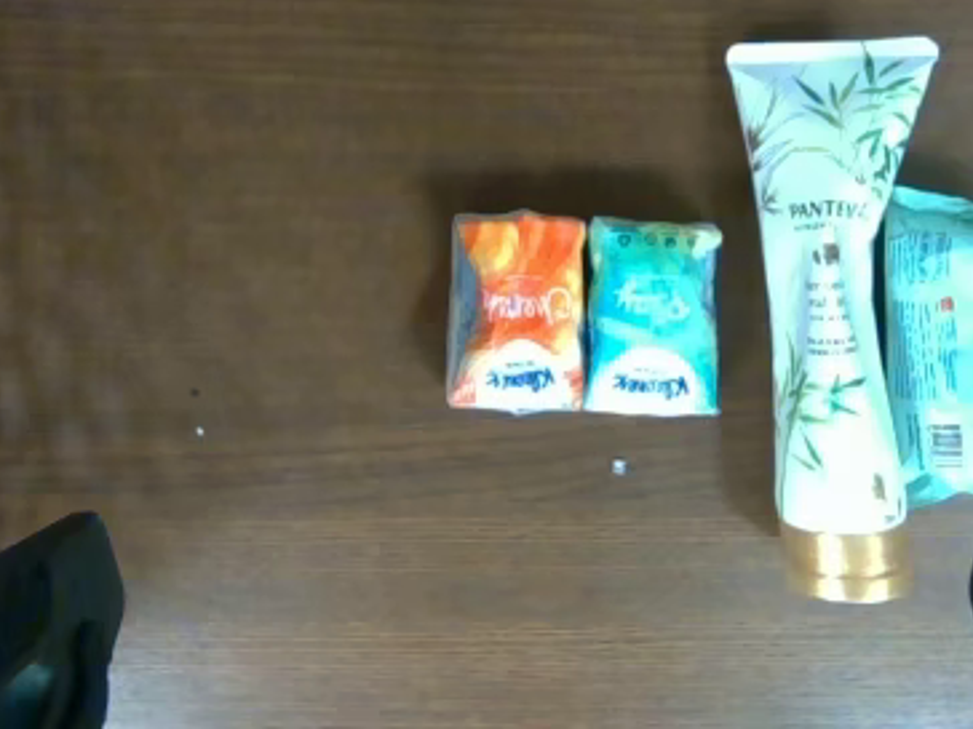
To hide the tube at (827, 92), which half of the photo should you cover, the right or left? right
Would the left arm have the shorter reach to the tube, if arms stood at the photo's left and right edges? no
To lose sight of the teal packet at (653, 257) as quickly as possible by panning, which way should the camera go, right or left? left
